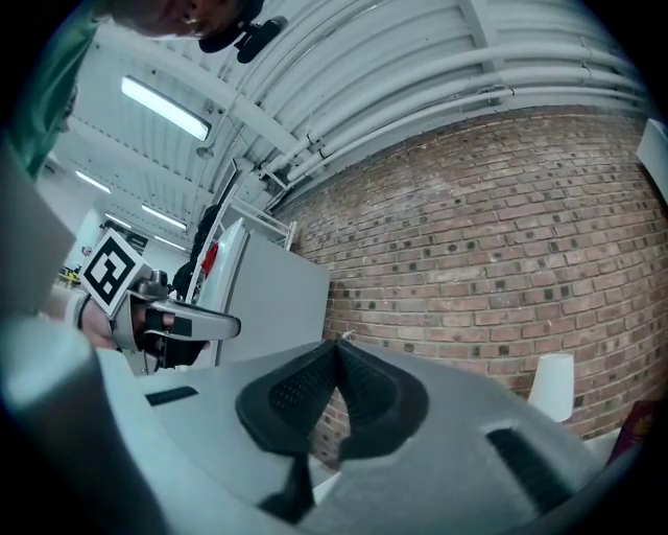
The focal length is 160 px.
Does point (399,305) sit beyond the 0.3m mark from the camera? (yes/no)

yes

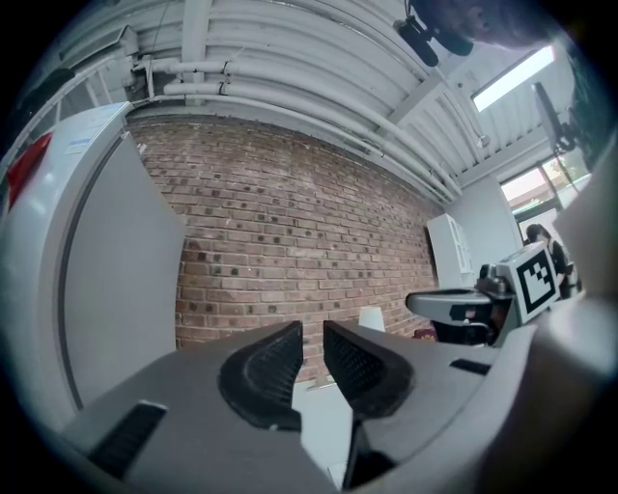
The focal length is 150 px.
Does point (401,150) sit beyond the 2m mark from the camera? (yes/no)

no

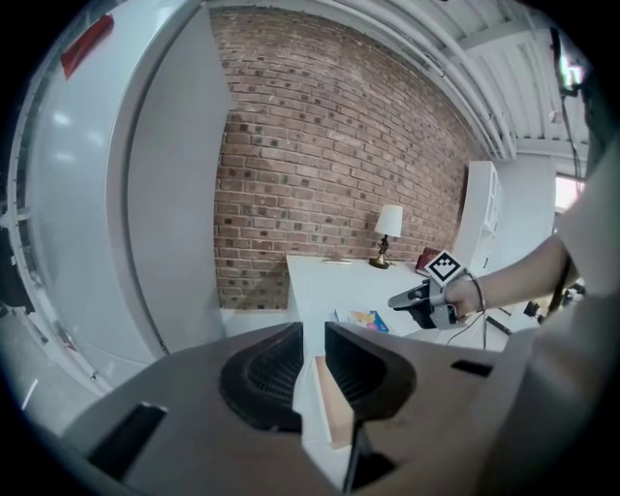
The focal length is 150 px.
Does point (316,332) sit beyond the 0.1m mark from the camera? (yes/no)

yes

